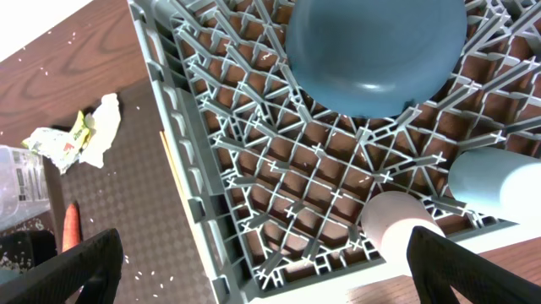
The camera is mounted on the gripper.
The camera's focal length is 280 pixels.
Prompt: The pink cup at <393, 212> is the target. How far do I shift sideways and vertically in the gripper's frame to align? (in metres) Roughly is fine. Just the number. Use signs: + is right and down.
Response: (0.13, 0.10)

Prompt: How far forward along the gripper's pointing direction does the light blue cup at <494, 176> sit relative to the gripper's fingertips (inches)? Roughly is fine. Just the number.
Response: 6

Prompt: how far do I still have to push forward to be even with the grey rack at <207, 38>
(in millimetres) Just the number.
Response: 398

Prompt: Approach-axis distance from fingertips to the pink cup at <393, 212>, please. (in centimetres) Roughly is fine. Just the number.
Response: 16

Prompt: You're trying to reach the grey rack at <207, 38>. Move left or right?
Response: left

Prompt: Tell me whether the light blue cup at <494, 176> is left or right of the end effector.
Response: right

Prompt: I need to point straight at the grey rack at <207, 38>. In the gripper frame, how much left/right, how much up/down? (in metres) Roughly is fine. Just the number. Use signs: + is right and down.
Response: (-0.10, -0.05)

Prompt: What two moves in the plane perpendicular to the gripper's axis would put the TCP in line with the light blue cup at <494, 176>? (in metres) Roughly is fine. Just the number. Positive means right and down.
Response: (0.21, 0.05)

